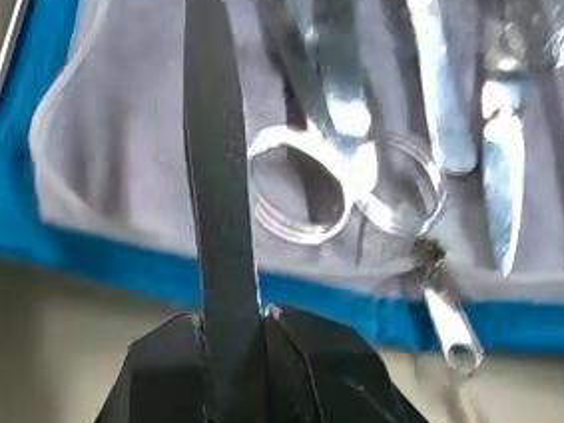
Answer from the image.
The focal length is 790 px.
**Where along the depth axis is the slim dark instrument @ (218, 118), counting from the camera?**
Approximately 125 millimetres

**What is the distance between the camera and pixel (335, 324)?**
Approximately 89 millimetres

**Any idea how far the slim dark instrument @ (218, 118) is from pixel (411, 268)?**
Approximately 62 millimetres

**Depth check: is pixel (236, 340) in front of pixel (411, 268) from the camera's point of view? Return a boolean.**
True

**Please determine how far apart pixel (58, 62) and pixel (38, 260) are.**
Approximately 51 millimetres

**Any idea how far pixel (535, 344) is from pixel (327, 306)?**
Approximately 41 millimetres

**Can you measure pixel (335, 324) to pixel (236, 340)?**
Approximately 14 millimetres

**In this picture, how far from the camera is pixel (38, 260)?**
Approximately 144 millimetres

